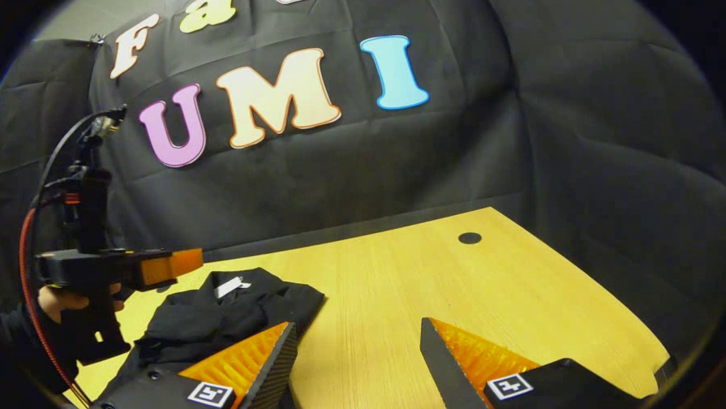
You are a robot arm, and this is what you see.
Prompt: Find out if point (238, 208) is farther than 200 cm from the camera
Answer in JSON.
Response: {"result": false}

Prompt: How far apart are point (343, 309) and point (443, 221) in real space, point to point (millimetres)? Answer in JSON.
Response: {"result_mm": 385}

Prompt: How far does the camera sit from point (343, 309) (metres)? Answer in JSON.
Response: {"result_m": 0.400}

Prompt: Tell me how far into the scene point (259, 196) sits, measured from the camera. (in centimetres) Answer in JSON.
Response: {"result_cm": 85.4}

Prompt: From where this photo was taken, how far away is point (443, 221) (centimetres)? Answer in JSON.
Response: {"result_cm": 66.7}

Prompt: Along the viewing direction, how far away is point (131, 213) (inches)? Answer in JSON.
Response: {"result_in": 31.8}

